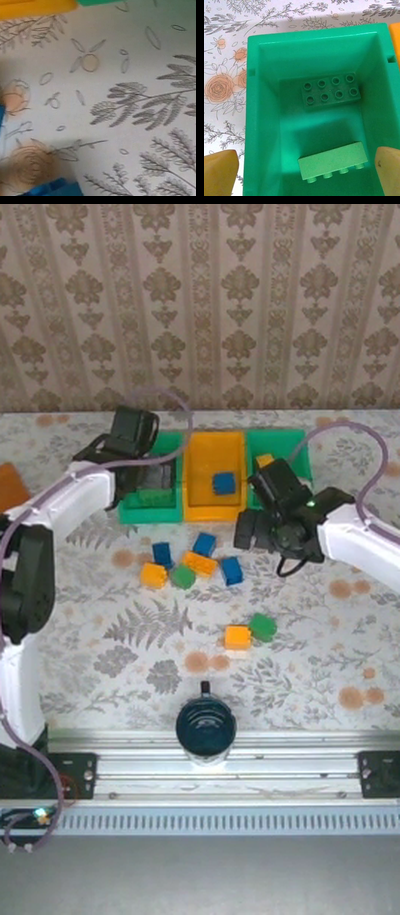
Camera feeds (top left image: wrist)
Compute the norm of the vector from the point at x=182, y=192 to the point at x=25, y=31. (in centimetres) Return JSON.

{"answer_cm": 11.9}

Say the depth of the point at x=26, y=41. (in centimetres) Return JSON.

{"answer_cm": 21.3}

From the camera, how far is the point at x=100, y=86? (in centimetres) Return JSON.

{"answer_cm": 19.7}

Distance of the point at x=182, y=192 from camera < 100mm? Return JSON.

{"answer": false}

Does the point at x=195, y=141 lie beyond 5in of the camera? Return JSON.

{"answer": true}

